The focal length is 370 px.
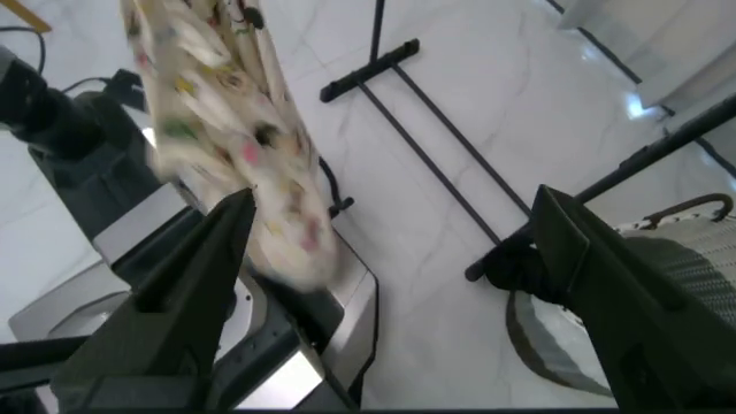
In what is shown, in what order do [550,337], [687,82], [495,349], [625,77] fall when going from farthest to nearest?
[625,77] → [687,82] → [495,349] → [550,337]

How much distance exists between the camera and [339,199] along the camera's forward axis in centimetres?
107.3

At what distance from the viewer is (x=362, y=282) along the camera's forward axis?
0.761 m

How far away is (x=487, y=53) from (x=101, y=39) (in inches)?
51.59

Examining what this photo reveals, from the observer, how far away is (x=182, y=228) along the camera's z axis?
0.526 metres

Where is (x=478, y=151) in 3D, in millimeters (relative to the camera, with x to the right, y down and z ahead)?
(362, -181, 1189)

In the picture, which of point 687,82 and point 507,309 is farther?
point 687,82

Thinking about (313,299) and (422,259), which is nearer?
(313,299)

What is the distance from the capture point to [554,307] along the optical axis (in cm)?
63.1

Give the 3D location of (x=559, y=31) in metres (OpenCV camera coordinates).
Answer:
(0.734, -0.669, 1.393)

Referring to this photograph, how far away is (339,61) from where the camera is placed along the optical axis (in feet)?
4.141

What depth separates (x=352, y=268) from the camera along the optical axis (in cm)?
76.6

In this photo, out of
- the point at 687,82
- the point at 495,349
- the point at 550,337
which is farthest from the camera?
the point at 687,82

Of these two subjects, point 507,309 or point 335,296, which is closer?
point 335,296

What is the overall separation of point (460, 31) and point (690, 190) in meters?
0.941

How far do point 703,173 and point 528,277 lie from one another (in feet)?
3.529

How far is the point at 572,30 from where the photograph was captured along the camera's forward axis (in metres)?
1.389

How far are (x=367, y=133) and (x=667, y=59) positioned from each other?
103.0cm

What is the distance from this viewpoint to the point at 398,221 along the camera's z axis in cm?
108.2

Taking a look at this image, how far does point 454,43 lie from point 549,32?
380mm

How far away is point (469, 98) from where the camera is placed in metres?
1.256

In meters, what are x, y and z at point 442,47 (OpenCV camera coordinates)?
(0.273, -0.572, 1.322)

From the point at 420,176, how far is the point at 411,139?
0.415 feet
